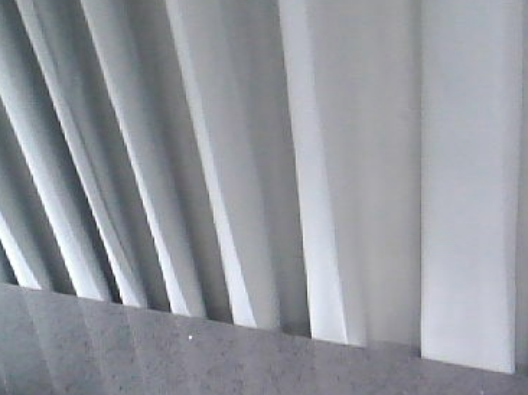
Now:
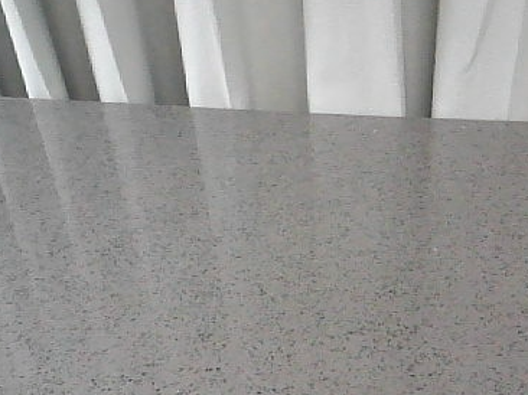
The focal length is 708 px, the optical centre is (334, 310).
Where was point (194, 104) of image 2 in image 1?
[314, 337]
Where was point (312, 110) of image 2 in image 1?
[424, 356]
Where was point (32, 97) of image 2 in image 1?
[174, 312]
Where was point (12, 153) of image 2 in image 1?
[153, 389]
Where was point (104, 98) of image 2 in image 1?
[236, 322]
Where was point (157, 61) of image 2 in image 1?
[286, 294]
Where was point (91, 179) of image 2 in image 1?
out of view
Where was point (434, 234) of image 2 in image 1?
out of view
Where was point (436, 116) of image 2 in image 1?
out of view
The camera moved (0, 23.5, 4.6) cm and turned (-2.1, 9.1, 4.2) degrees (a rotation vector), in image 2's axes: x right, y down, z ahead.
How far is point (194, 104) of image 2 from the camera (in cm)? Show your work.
Match in image 1: (314, 337)
Lens distortion: small
Corrected for the turn = (314, 337) rotated by (2.1, -9.1, -4.2) degrees = (201, 317)
Shift in y = 317 - 104 = 213 px
Pixels from centre = 317 - 310 = 7 px
Depth = (focal length * move down - pixels from centre * move ahead) / shift = (708 * 23.5 - 7 * 4.6) / 213 = (16638 - 32.2) / 213 = 16605.8 / 213 = 78.0 cm
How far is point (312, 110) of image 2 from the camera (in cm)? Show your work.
Match in image 1: (424, 356)
Lens distortion: small
Corrected for the turn = (424, 356) rotated by (2.1, -9.1, -4.2) degrees = (313, 327)
Shift in y = 327 - 110 = 217 px
Pixels from centre = 327 - 310 = 17 px
Depth = (focal length * move down - pixels from centre * move ahead) / shift = (708 * 23.5 - 17 * 4.6) / 217 = (16638 - 78.2) / 217 = 16559.8 / 217 = 76.3 cm
